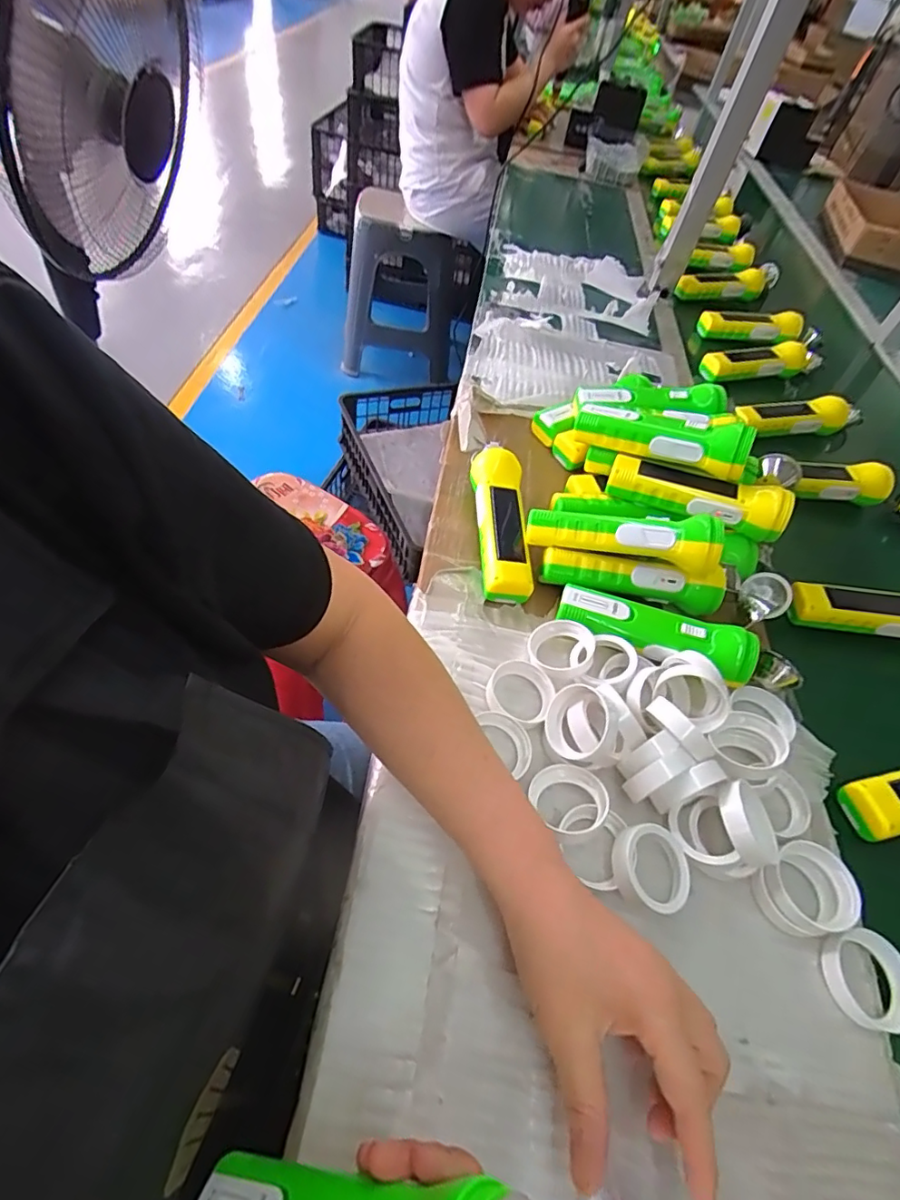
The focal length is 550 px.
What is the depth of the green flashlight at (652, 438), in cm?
51.6
